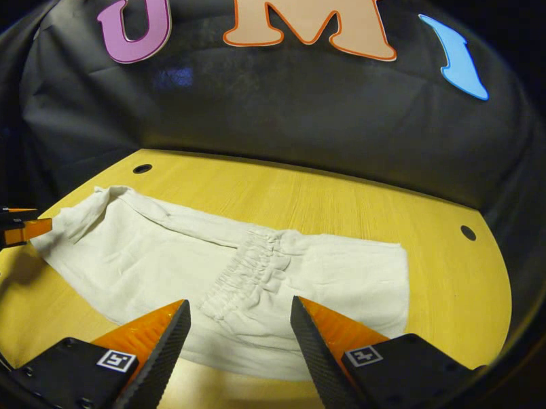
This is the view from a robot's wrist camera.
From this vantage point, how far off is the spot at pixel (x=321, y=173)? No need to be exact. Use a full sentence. The camera depth at the spot at pixel (x=321, y=173) is 22 inches.
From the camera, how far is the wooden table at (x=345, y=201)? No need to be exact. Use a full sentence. Looking through the camera, the wooden table at (x=345, y=201) is about 18 inches away.
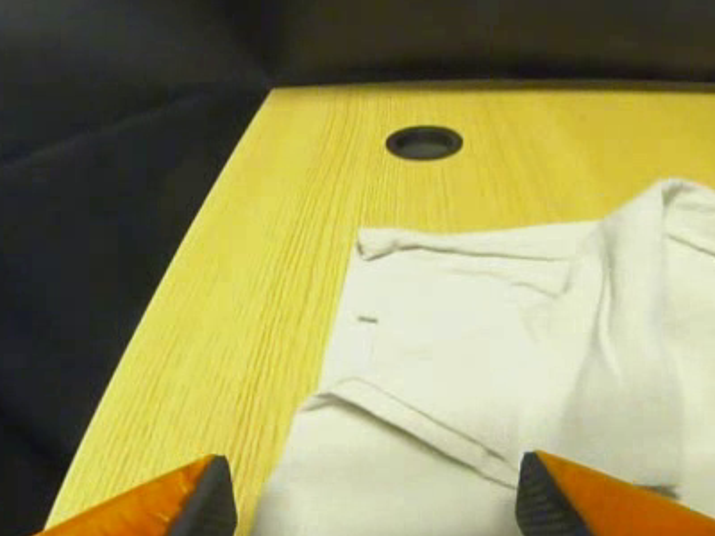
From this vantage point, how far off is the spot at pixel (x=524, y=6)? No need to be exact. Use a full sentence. The camera depth at the spot at pixel (x=524, y=6) is 15 inches.
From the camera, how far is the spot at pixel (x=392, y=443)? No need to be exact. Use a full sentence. Looking through the camera, the spot at pixel (x=392, y=443) is about 7 inches away.
